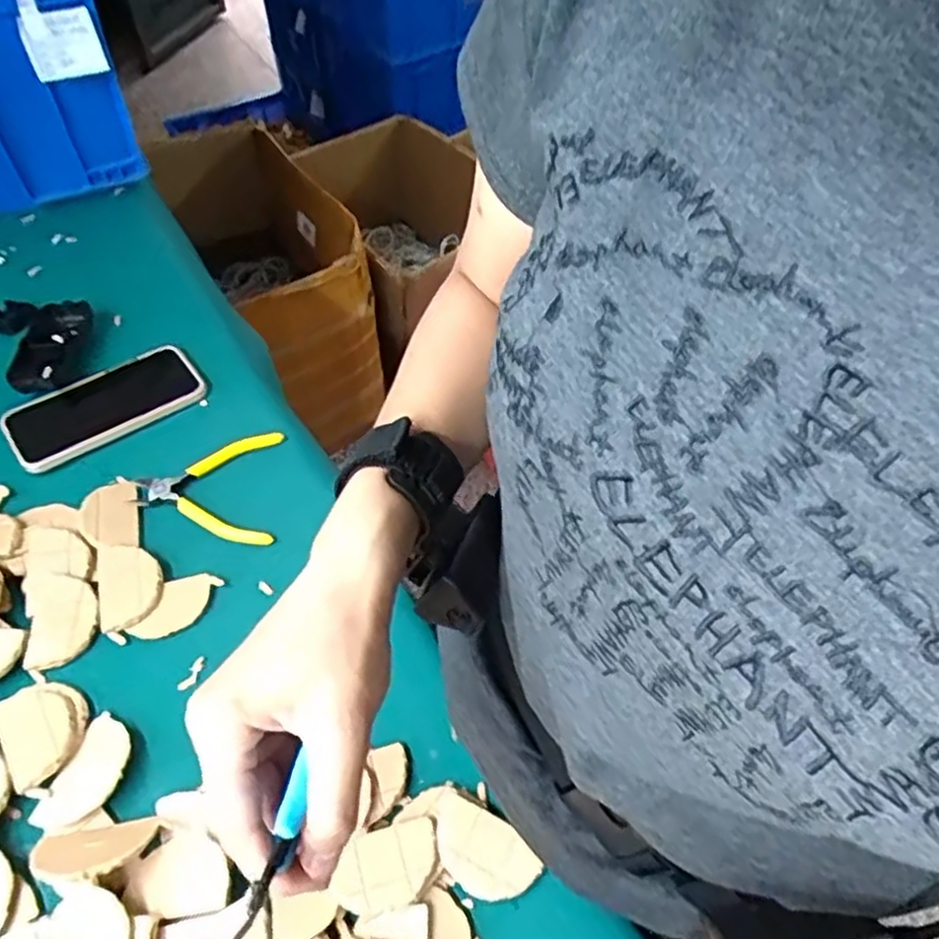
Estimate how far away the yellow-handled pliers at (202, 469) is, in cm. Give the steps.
Edges: (119, 480), (285, 438)
True span across the view ≈ 14.3 cm
Span in the image = sqrt((285 - 119)^2 + (480 - 438)^2) = 171 px
Focal length ≈ 710 px
Depth = focal length * true span / span in the image = 710 * 14.3 / 171 = 59.4 cm
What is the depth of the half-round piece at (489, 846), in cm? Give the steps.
Edges: (437, 801), (527, 890)
True span across the view ≈ 7.8 cm
Span in the image = sqrt((527 - 437)^2 + (890 - 801)^2) = 127 px
Depth = focal length * true span / span in the image = 710 * 7.8 / 127 = 43.6 cm
